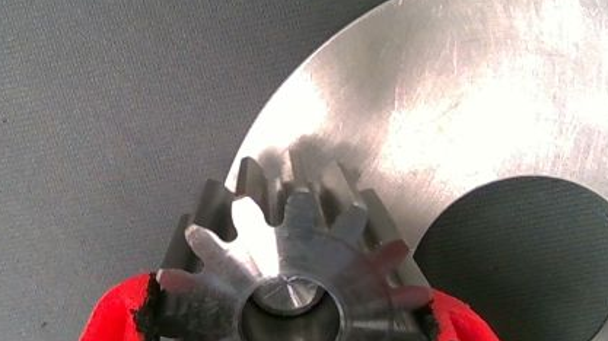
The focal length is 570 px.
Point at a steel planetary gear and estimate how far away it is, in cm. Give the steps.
Position in the image: (292, 318)
Endpoints: (164, 291), (416, 307)
Span in pixels = sqrt((416 - 164)^2 + (307 - 291)^2) = 253 px
Real span ≈ 3.8 cm
Depth = focal length * real span / span in pixels = 570 * 3.8 / 253 = 8.6 cm
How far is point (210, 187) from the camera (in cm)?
10.0
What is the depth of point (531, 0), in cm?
10.2
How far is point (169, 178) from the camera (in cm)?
12.8
